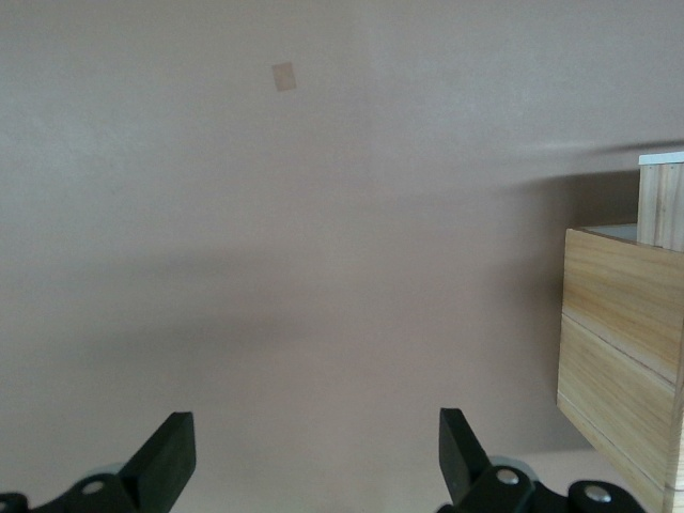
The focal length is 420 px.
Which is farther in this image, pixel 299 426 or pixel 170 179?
pixel 299 426

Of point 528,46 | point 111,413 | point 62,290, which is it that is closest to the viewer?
point 528,46

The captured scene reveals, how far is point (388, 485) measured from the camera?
0.61m

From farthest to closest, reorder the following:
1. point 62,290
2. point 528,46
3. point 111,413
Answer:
point 111,413
point 62,290
point 528,46

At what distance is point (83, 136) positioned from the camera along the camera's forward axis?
491mm

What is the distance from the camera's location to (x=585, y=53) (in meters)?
0.48

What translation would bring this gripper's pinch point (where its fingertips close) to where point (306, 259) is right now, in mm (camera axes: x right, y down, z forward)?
(-40, -65, 366)

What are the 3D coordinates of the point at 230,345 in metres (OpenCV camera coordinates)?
(-0.154, 0.114, 0.555)

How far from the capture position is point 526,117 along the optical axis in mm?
496

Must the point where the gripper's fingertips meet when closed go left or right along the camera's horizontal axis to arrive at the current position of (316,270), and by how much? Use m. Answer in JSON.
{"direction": "left", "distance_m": 0.026}

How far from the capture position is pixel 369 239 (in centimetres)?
52.6

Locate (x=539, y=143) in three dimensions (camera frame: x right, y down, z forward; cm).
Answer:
(23.7, -14.3, 50.3)

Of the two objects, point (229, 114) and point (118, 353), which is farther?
point (118, 353)

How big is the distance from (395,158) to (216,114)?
22.0 centimetres

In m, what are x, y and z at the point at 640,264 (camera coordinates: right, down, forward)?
(0.293, 0.003, 0.407)

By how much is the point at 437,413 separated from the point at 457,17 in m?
0.51

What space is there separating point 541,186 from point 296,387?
0.41 m

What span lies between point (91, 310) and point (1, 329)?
0.12m

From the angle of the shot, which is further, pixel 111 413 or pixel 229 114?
pixel 111 413

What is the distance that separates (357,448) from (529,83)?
53.2 centimetres

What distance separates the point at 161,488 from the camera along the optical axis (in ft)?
0.41

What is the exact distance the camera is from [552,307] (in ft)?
1.81

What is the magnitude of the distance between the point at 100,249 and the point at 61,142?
5.29 inches

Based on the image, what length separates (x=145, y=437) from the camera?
58.5 centimetres

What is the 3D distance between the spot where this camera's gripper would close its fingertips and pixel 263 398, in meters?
0.44

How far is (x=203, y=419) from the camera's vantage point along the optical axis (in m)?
0.58

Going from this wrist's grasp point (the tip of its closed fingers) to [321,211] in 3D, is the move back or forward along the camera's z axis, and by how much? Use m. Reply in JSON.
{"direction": "forward", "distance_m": 0.352}
